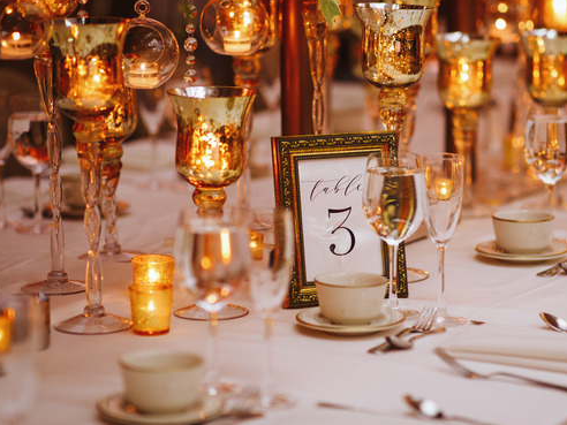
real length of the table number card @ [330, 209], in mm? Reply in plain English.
Based on the photo, the length of the table number card @ [330, 209] is estimated at 220 millimetres.
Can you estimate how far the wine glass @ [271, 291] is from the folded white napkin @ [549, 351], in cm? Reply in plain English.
Taking depth into account, the folded white napkin @ [549, 351] and the wine glass @ [271, 291] are 33.8 centimetres apart.
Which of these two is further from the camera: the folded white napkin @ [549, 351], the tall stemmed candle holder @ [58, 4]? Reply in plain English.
In terms of distance to the camera, between the folded white napkin @ [549, 351] and the tall stemmed candle holder @ [58, 4] the larger belongs to the tall stemmed candle holder.
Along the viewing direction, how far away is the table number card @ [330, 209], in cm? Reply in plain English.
The camera sees the table number card @ [330, 209] at a depth of 202.5 centimetres.
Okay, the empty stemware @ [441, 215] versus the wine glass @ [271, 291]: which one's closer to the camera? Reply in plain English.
Between the empty stemware @ [441, 215] and the wine glass @ [271, 291], the lens is nearest to the wine glass.
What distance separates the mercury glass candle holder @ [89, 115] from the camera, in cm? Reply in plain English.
Seen from the camera, the mercury glass candle holder @ [89, 115] lies at a depth of 189.4 centimetres.
